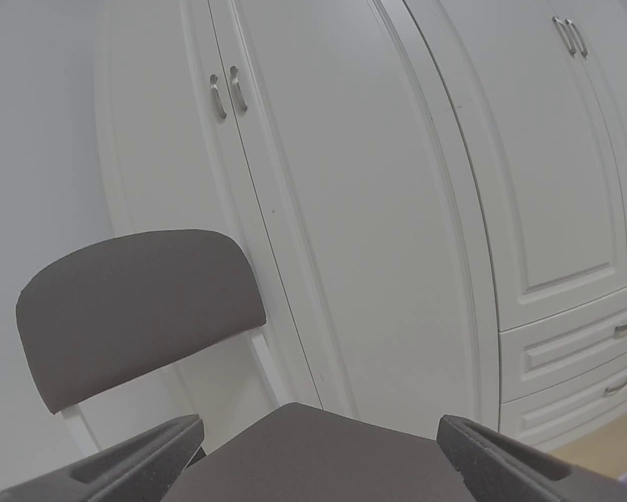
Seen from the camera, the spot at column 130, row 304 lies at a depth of 31.9 cm.
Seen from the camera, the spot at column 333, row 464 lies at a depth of 25.5 cm.
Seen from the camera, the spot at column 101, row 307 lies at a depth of 29.3 cm.
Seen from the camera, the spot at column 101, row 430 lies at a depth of 48.2 cm.
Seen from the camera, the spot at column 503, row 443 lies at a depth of 5.1 cm.
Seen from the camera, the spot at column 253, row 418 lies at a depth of 53.3 cm.
